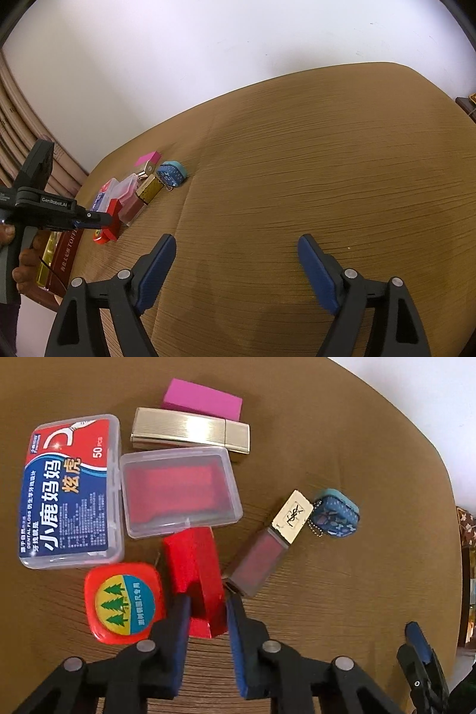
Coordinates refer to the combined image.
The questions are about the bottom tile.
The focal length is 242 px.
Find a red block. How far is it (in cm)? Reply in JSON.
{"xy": [196, 578], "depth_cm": 12.5}
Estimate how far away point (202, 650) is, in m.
0.153
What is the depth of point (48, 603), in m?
0.132
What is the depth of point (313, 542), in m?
0.194
